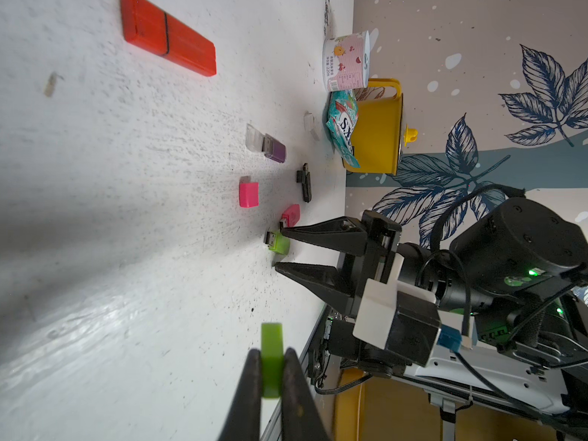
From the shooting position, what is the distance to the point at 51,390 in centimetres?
8.2

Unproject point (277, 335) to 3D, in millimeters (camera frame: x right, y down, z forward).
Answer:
(-7, 41, 96)

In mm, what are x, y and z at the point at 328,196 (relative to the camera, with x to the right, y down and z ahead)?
(63, -44, 499)

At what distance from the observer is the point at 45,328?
7.9 cm

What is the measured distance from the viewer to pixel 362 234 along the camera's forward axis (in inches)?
9.20

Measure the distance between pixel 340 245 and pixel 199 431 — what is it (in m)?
0.170

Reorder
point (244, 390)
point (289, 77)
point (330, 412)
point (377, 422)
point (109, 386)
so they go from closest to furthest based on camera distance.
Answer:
point (244, 390) < point (109, 386) < point (289, 77) < point (330, 412) < point (377, 422)

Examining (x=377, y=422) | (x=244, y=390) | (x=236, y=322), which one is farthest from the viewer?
(x=377, y=422)

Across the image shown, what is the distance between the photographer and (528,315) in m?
0.244

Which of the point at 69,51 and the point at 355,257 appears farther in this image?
the point at 355,257

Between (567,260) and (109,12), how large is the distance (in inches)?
11.93

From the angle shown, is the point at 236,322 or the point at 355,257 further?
the point at 355,257

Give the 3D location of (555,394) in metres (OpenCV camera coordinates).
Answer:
(0.353, 0.221, 0.384)

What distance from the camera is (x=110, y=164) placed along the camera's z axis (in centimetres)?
9.6

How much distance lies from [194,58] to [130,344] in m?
0.136

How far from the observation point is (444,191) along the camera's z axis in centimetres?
68.3

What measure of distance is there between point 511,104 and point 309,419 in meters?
0.780

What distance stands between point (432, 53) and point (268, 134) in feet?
2.080

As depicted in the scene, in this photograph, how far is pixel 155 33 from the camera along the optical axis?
0.103 m

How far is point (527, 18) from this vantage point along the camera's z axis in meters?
0.586

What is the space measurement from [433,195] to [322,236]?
564 mm

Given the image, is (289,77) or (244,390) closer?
(244,390)

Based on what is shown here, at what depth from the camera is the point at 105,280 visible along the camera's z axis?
98mm
